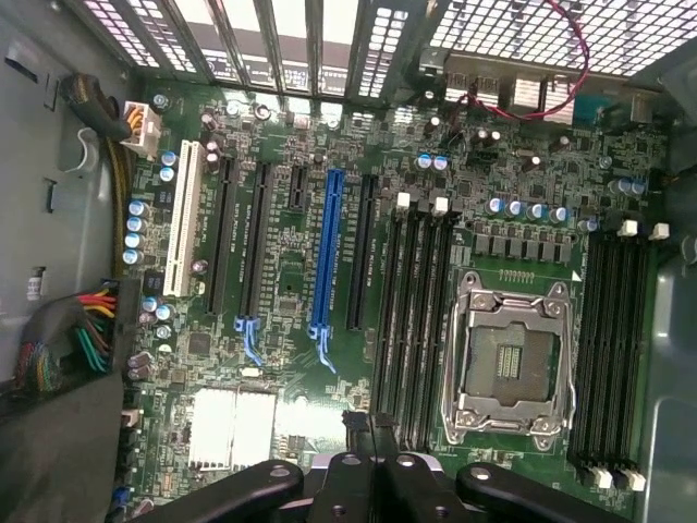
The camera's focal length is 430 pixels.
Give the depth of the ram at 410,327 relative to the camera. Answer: 25.3 centimetres
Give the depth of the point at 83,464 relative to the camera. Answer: 18.6 centimetres
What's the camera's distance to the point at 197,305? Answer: 24.6 centimetres
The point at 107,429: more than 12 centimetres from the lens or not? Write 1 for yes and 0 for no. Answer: 1
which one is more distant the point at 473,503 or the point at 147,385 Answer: The point at 147,385
